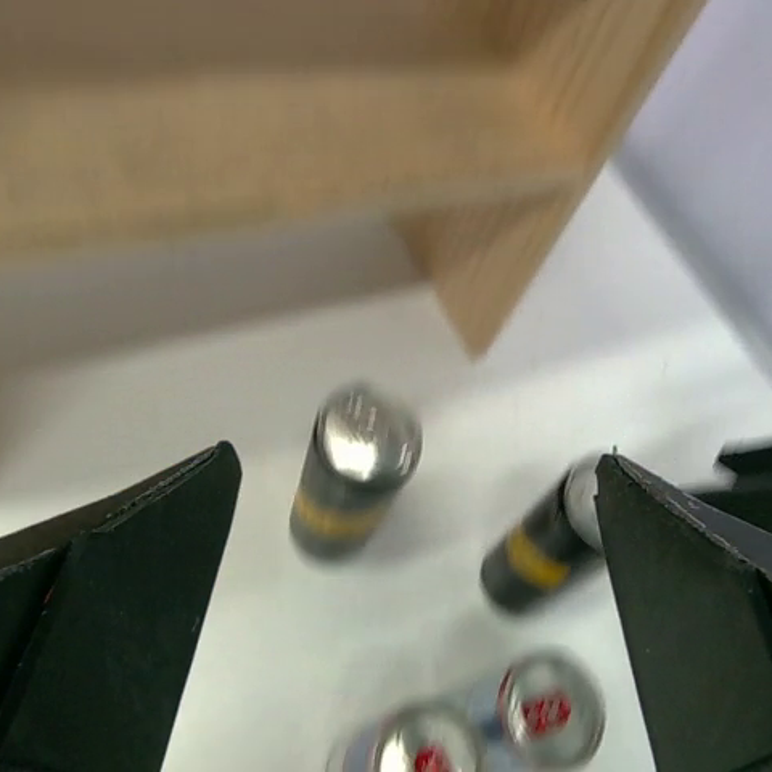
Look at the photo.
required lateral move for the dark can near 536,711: right
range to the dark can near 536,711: 29.0 centimetres
